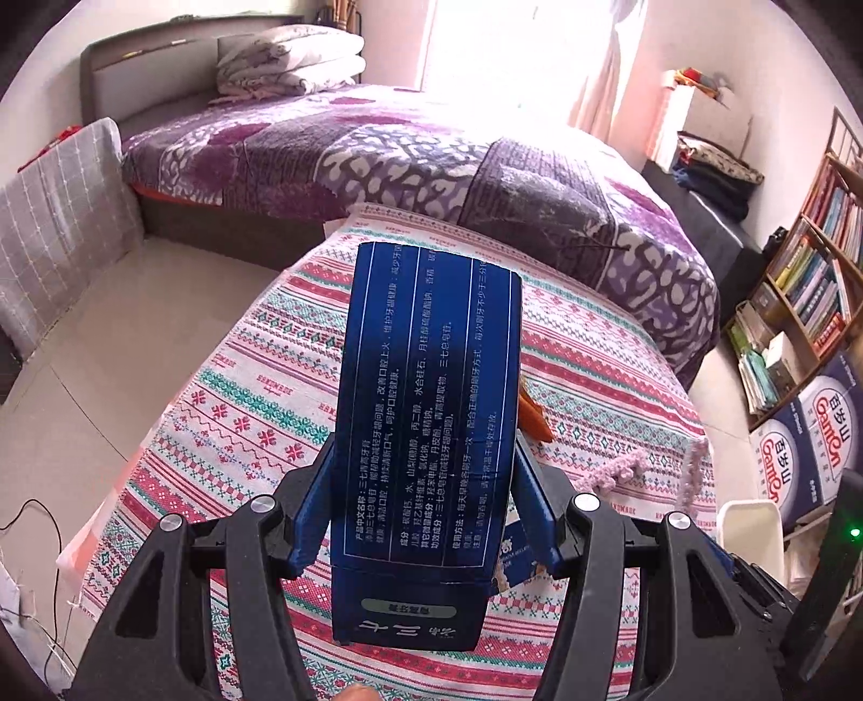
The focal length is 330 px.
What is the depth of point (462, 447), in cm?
9.7
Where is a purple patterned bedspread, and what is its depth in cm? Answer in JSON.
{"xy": [546, 191], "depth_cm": 49.4}
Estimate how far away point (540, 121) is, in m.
1.188
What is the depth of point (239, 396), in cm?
27.5
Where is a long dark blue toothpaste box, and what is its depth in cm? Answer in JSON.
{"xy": [430, 361], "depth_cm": 10.0}
